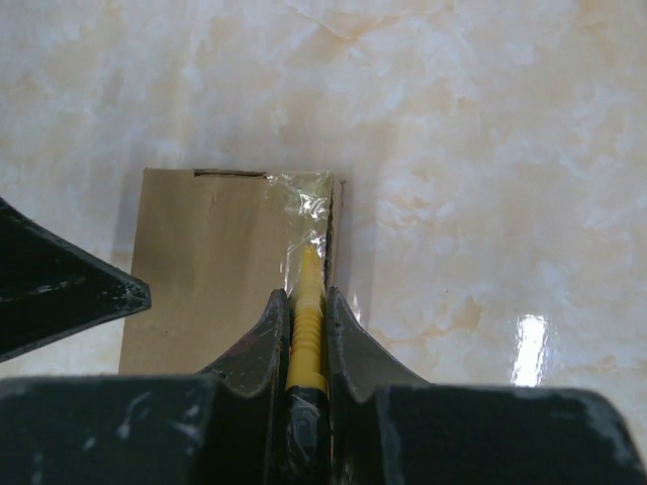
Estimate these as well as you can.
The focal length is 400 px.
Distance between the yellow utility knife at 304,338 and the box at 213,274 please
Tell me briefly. Estimated: 0.15 m.
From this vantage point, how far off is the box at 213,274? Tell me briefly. Estimated at 0.24 m.
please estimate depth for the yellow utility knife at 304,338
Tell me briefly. 0.11 m or so.
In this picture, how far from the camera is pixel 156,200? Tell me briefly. 0.26 m, roughly.
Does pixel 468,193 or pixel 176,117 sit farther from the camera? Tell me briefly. My answer is pixel 176,117.
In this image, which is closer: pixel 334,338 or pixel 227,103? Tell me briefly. Pixel 334,338, it seems.
